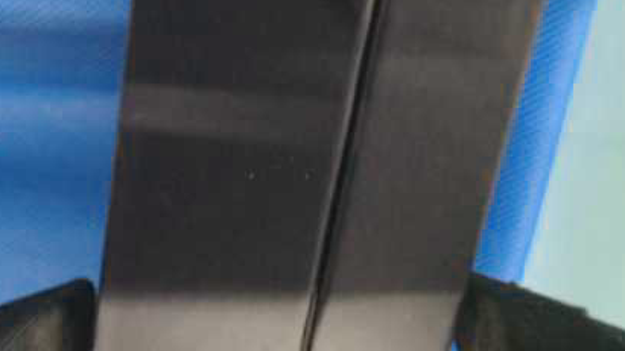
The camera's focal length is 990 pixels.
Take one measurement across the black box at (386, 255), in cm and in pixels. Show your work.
Physical span ≈ 2.1 cm
Opposite edges: (330, 245), (468, 270)
Span in pixels = √((468 - 330)² + (270 - 245)²) = 140 px
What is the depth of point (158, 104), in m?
0.136
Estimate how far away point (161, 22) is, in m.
0.131
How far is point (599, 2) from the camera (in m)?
0.238
